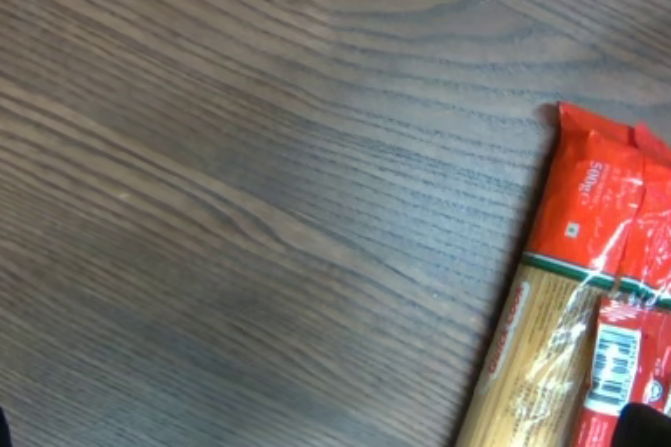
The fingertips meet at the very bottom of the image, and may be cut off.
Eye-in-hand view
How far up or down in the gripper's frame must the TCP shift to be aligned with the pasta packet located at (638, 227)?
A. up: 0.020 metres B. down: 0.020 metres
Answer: B.
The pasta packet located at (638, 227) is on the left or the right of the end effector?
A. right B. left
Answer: A.
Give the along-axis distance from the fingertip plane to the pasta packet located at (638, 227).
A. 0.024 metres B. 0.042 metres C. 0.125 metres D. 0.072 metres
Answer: C.
